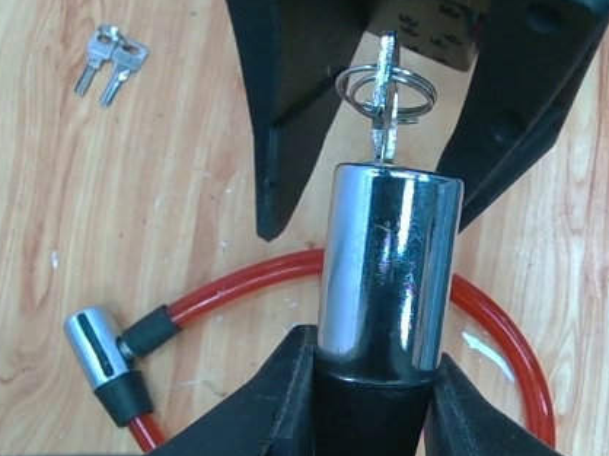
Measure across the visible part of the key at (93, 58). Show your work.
Real span ≈ 4.3 cm
Edges: (75, 91), (113, 26)
Span in pixels = √((113 − 75)² + (91 − 26)²) = 75 px
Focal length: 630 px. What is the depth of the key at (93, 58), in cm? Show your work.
Distance = focal length × real span ÷ span in pixels = 630 × 4.3 ÷ 75 = 36.1 cm
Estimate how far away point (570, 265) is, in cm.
31.0
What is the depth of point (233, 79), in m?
0.348
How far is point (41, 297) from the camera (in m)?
0.343
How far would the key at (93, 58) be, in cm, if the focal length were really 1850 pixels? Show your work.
Distance = focal length × real span ÷ span in pixels = 1850 × 4.3 ÷ 75 = 106.1 cm
